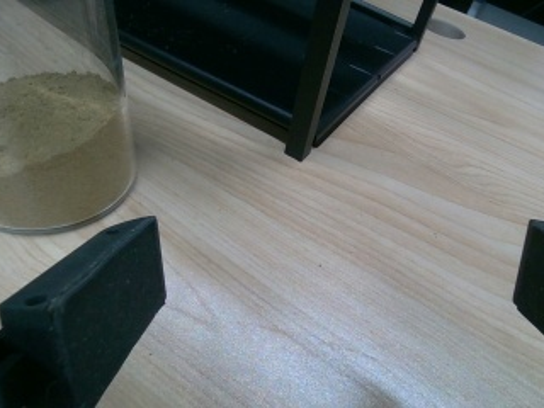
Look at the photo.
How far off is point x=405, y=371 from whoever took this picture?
about 0.069 meters
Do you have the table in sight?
yes
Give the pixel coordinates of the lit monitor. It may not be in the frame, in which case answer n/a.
n/a
